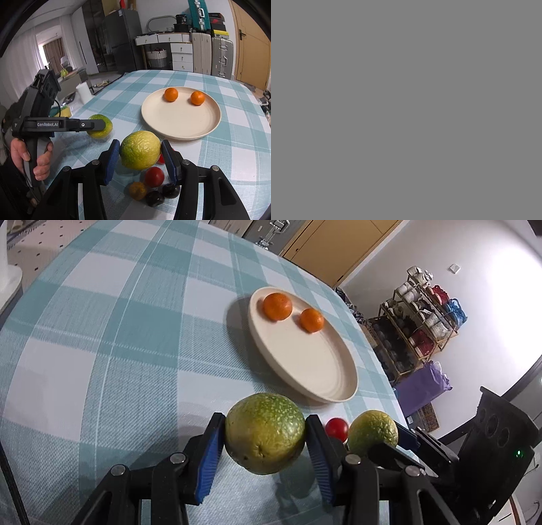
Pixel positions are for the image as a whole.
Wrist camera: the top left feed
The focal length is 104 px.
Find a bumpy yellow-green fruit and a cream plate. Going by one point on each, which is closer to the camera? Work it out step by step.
Bumpy yellow-green fruit: pixel (140, 150), depth ≈ 10.1 cm
Cream plate: pixel (179, 125), depth ≈ 20.1 cm
Compare the depths: 10.1 < 20.1
Closer to the camera: bumpy yellow-green fruit
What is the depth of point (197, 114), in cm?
21.8
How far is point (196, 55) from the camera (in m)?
1.291
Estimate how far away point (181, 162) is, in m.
0.075
